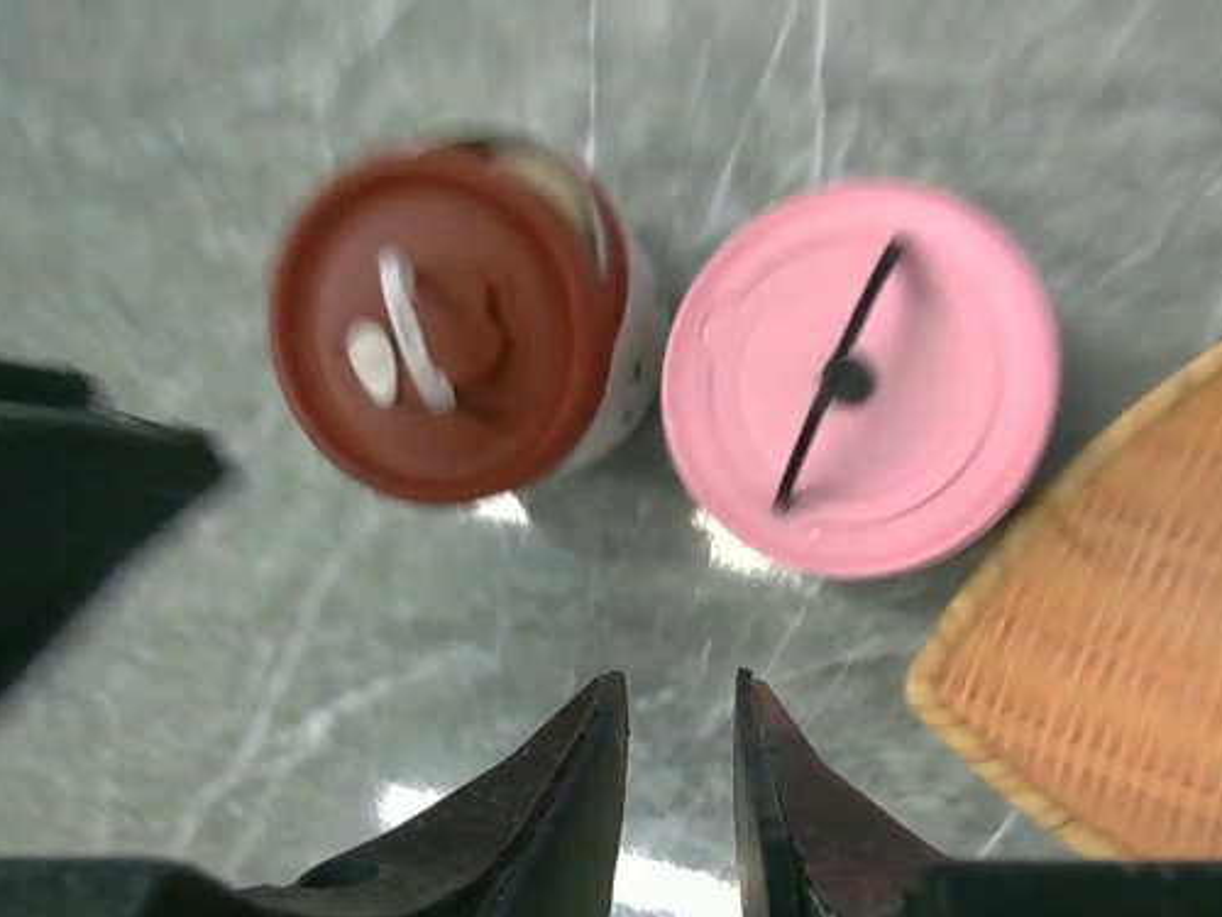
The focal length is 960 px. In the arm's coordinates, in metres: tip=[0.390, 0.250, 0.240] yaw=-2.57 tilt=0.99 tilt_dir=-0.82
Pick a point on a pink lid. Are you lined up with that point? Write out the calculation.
Pink lid: pixel (912, 470)
Going straight down, the gripper lands at: (856, 684)
Offset right in the picture: about 0.028 m
Offset up in the picture: about 0.065 m
Picture right, in the arm's axes = (cos(yaw), sin(yaw)) = (cos(-2.57), sin(-2.57)) = (-0.841, -0.541)
Picture up, in the arm's axes = (-sin(yaw), cos(yaw)) = (0.541, -0.841)
Move = offset right * picture right + offset up * picture up = 0.028 * (-0.841, -0.541) + 0.065 * (0.541, -0.841) = (0.012, -0.070) m
New position = tip + move = (0.390, 0.250) + (0.012, -0.070) = (0.402, 0.180) m
Distance to move = sqrt(0.012^2 + (-0.070)^2) = 0.071 m
Lined up (within 0.02 m)? 0.071 >= 0.02, so no
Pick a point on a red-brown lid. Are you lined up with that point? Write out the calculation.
Red-brown lid: pixel (509, 299)
Going straight down, the gripper lands at: (856, 684)
Offset right in the picture: about -0.095 m
Offset up in the picture: about 0.120 m
Picture right, in the arm's axes = (cos(yaw), sin(yaw)) = (cos(-2.57), sin(-2.57)) = (-0.841, -0.541)
Picture up, in the arm's axes = (-sin(yaw), cos(yaw)) = (0.541, -0.841)
Move = offset right * picture right + offset up * picture up = -0.095 * (-0.841, -0.541) + 0.120 * (0.541, -0.841) = (0.145, -0.050) m
New position = tip + move = (0.390, 0.250) + (0.145, -0.050) = (0.535, 0.200) m
Distance to move = sqrt(0.145^2 + (-0.050)^2) = 0.153 m
Lined up (within 0.02 m)? 0.153 >= 0.02, so no
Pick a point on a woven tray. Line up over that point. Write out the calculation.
Woven tray: pixel (1206, 659)
Going straight down, the gripper lands at: (856, 684)
Offset right in the picture: about 0.122 m
Offset up in the picture: about 0.010 m
Picture right, in the arm's axes = (cos(yaw), sin(yaw)) = (cos(-2.57), sin(-2.57)) = (-0.841, -0.541)
Picture up, in the arm's axes = (-sin(yaw), cos(yaw)) = (0.541, -0.841)
Move = offset right * picture right + offset up * picture up = 0.122 * (-0.841, -0.541) + 0.010 * (0.541, -0.841) = (-0.097, -0.074) m
New position = tip + move = (0.390, 0.250) + (-0.097, -0.074) = (0.293, 0.176) m
Distance to move = sqrt((-0.097)^2 + (-0.074)^2) = 0.122 m
Lined up to begin with (within 0.02 m)? 0.122 >= 0.02, so no
